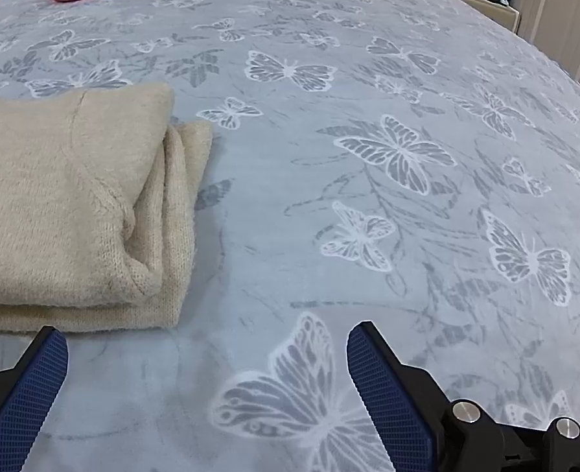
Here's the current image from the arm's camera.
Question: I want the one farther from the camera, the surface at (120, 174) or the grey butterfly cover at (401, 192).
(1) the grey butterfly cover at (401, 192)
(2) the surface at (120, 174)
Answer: (1)

